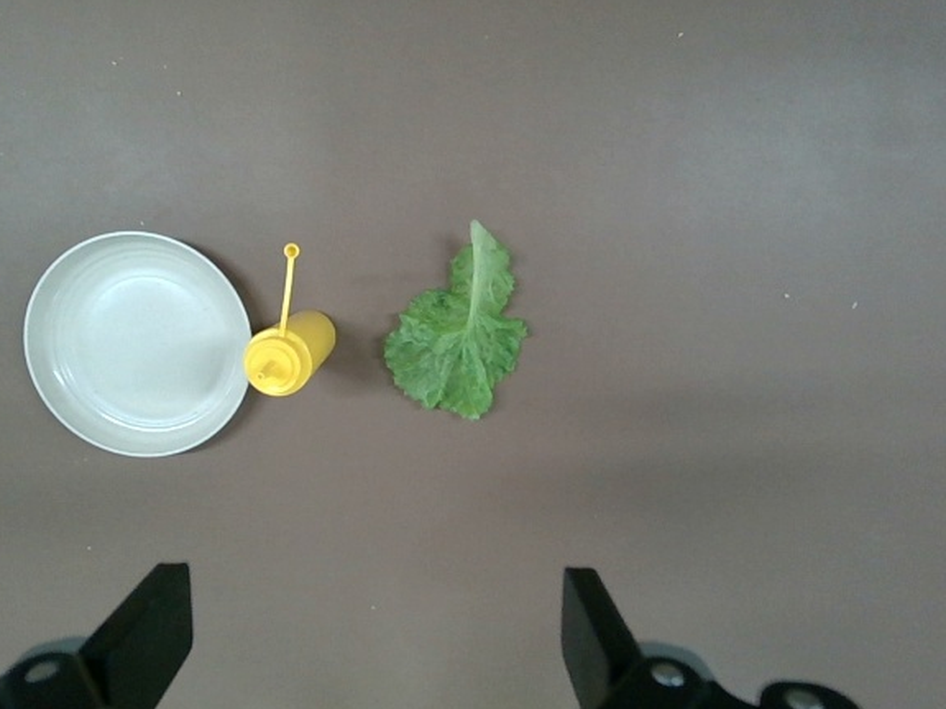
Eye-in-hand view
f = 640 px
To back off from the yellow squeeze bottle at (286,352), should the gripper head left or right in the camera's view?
right
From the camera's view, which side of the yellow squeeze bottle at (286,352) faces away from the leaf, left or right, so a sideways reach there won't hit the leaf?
left
